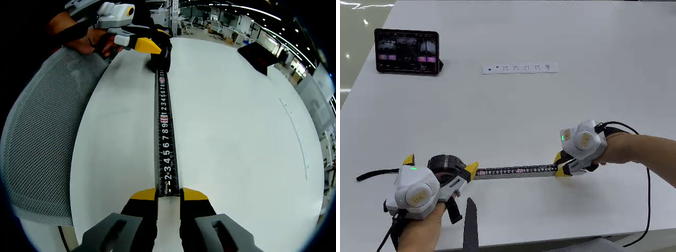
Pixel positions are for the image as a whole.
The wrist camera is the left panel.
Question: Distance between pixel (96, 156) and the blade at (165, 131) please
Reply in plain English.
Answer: The actual distance between pixel (96, 156) and the blade at (165, 131) is close to 114 millimetres.

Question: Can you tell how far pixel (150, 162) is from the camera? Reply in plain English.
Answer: In camera coordinates, pixel (150, 162) has a depth of 142 millimetres.

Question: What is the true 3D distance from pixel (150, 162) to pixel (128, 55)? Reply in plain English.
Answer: The estimated distance from pixel (128, 55) to pixel (150, 162) is 378 millimetres.

